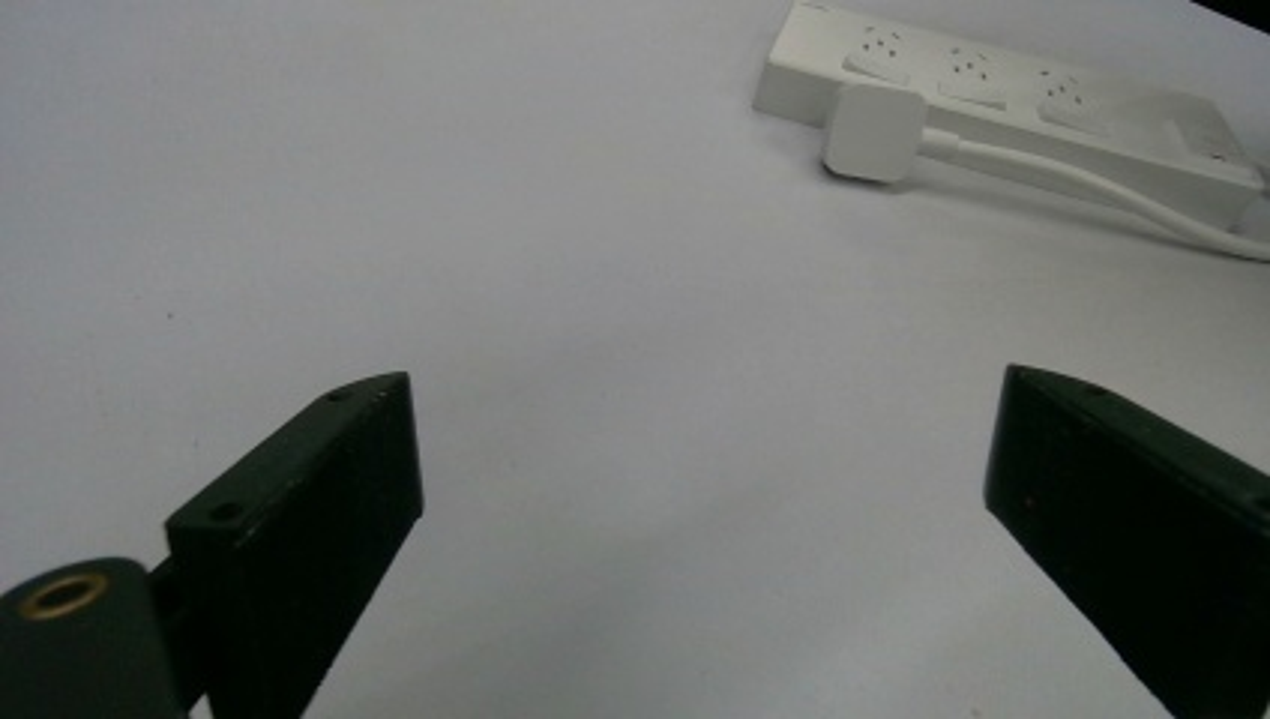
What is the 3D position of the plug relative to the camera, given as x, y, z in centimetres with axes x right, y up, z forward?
[9.9, 9.2, 26.6]
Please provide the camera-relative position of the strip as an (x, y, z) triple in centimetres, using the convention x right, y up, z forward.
[17.1, 10.9, 28.5]
